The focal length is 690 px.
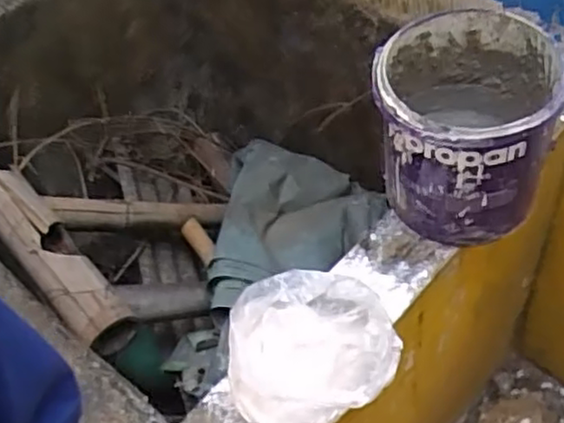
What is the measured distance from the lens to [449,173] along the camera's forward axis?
2.175 ft

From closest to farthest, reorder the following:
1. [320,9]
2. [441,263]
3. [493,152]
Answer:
1. [493,152]
2. [441,263]
3. [320,9]

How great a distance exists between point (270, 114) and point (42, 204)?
0.678m

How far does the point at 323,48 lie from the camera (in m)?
1.207

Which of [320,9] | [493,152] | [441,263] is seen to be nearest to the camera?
[493,152]

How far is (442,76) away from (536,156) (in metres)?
0.162

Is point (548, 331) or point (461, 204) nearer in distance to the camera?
point (461, 204)

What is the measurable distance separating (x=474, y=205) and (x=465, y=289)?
0.219 metres

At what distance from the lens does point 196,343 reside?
1.145 metres

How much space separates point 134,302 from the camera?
3.142 feet

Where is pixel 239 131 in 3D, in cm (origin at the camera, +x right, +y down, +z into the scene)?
(-10.0, -19.3, 167.3)

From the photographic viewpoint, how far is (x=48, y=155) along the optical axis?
142.9 centimetres

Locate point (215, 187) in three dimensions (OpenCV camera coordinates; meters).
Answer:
(-0.148, -0.054, 1.576)

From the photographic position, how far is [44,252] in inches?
37.42

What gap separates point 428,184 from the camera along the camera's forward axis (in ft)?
2.276

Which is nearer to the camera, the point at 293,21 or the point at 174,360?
the point at 174,360

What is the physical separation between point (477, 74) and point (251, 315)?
1.214 feet

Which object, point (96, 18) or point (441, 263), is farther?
point (96, 18)

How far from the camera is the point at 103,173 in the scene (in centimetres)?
139.1

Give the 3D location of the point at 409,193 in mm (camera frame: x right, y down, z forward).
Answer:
(135, -19, 720)

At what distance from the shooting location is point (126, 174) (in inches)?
56.40

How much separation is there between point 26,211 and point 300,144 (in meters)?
0.724

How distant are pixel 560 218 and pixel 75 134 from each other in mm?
894
